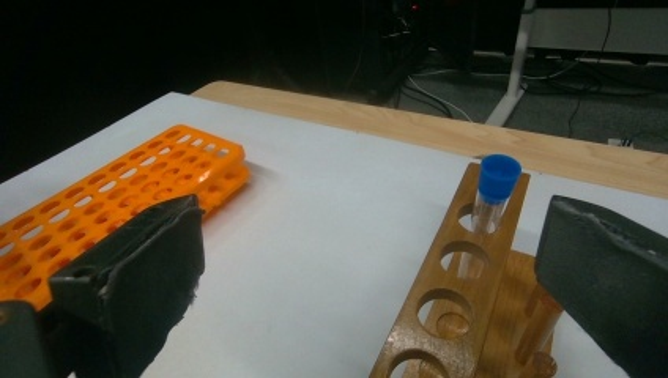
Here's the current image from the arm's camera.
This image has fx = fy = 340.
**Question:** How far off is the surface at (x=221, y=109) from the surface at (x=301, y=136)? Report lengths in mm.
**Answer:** The surface at (x=301, y=136) and the surface at (x=221, y=109) sit about 175 millimeters from each other.

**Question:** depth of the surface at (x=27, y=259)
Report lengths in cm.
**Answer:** The camera is separated from the surface at (x=27, y=259) by 26.6 centimeters.

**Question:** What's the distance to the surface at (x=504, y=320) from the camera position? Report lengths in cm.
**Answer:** Measured from the camera, the surface at (x=504, y=320) is 20.5 centimeters away.

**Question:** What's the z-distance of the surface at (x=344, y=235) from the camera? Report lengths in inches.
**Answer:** In this image, the depth of the surface at (x=344, y=235) is roughly 11.7 inches.

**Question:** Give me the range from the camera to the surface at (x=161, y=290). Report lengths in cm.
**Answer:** The distance between the lens and the surface at (x=161, y=290) is 6.7 centimeters.

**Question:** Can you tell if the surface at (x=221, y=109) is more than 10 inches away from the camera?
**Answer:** Yes

